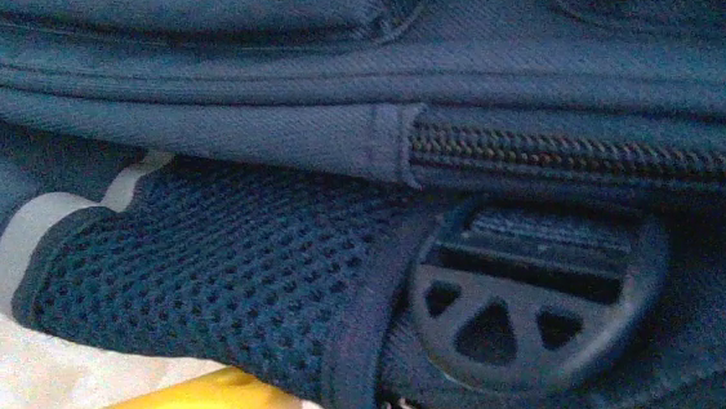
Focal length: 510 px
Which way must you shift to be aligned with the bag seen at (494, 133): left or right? right
